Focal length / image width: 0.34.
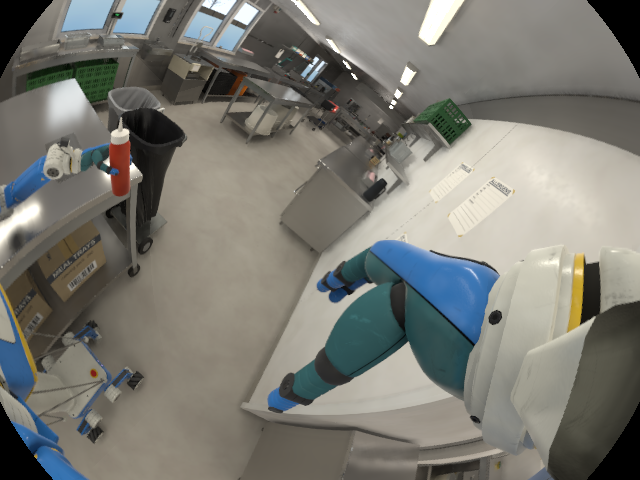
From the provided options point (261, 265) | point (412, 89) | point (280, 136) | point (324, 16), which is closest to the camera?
point (261, 265)

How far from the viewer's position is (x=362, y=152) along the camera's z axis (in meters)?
3.61

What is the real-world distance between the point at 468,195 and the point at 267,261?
1758 millimetres

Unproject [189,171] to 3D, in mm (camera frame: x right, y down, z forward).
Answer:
(-1444, -758, 2009)

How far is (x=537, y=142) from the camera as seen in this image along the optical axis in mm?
510

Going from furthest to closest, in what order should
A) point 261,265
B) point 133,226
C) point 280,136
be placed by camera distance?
1. point 280,136
2. point 261,265
3. point 133,226

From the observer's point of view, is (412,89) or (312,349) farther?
(412,89)

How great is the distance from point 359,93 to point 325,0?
928.3cm

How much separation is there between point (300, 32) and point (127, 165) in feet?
21.60

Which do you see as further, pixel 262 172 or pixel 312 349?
pixel 262 172

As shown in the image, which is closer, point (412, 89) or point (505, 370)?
point (505, 370)

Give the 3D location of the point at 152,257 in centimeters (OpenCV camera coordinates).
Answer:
(-126.4, 13.2, 128.7)

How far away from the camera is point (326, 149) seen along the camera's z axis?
5.58 meters

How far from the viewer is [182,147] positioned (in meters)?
2.13

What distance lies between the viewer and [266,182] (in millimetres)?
2823

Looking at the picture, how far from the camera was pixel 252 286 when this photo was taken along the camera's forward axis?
1.77 metres

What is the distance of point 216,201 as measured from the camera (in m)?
2.05

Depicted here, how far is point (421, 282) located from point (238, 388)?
5.218 feet

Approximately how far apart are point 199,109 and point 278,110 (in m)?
1.46

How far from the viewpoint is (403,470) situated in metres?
0.52

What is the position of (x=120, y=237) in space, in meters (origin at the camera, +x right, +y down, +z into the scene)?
(-1.526, -0.019, 1.155)

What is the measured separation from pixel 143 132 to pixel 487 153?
200.3 centimetres

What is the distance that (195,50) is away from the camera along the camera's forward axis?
6.971 ft
